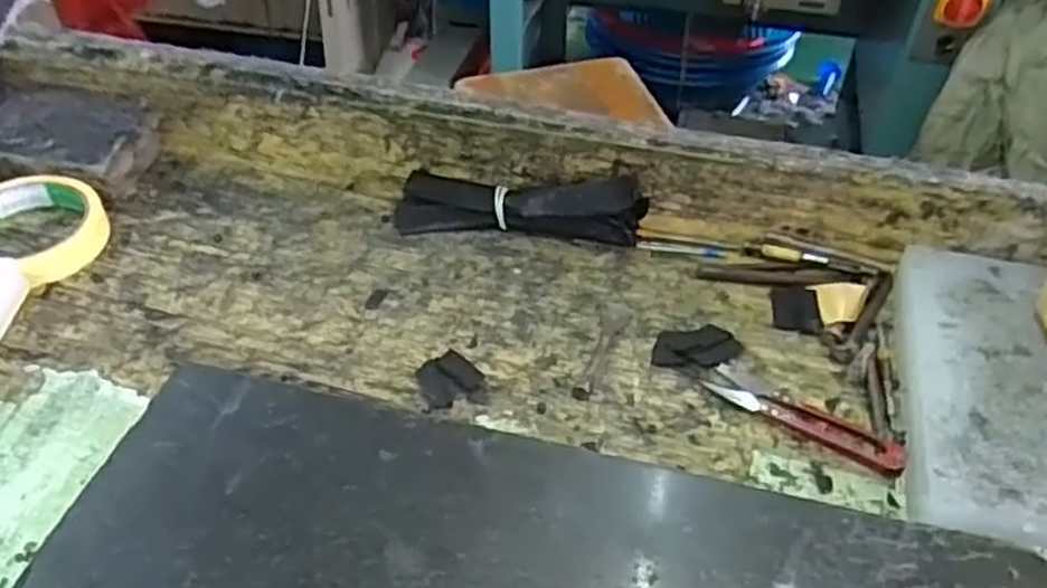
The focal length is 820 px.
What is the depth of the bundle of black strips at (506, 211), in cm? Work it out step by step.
Edge pixels: (396, 203), (648, 209)
Real size ≈ 17.2 cm
Apparent size = √((648 - 396)² + (209 - 203)²) = 252 px
Distance = focal length × real size / apparent size = 820 × 17.2 / 252 = 56.0 cm
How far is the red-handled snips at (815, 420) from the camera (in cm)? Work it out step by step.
Edge pixels: (709, 375), (905, 467)
Real size ≈ 11.9 cm
Apparent size = √((905 - 709)² + (467 - 375)²) = 217 px
Distance = focal length × real size / apparent size = 820 × 11.9 / 217 = 45.0 cm
